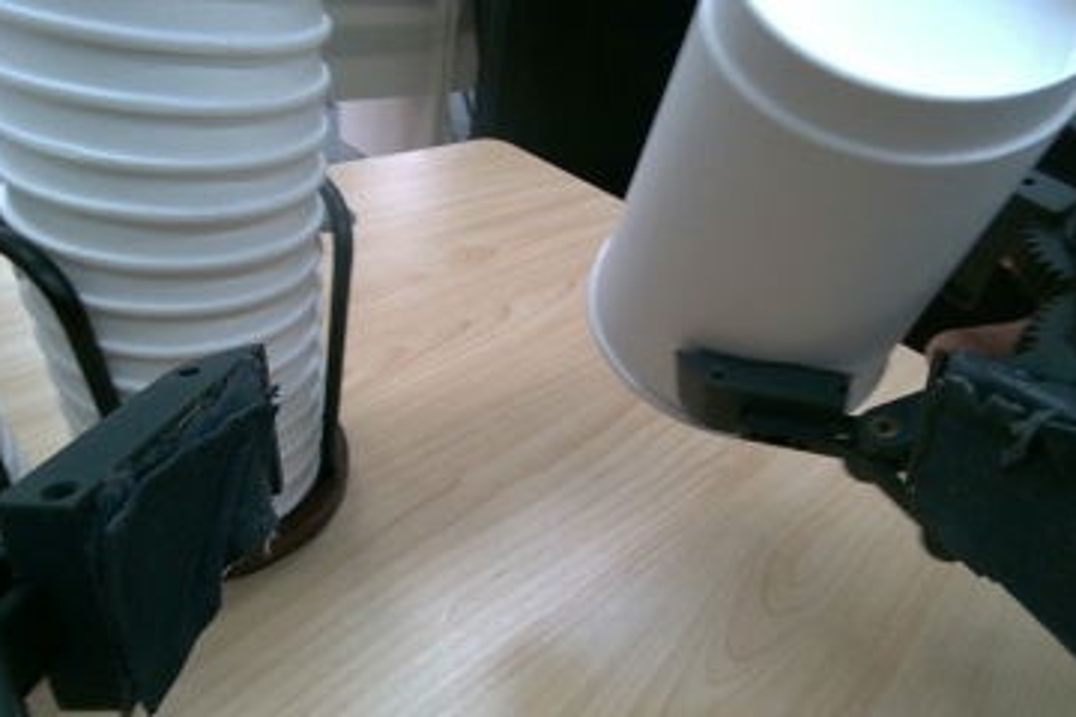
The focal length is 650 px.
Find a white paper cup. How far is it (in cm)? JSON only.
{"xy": [844, 147], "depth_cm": 11.5}
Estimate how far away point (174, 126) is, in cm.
15.2
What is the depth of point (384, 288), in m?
0.412
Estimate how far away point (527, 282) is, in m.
0.446
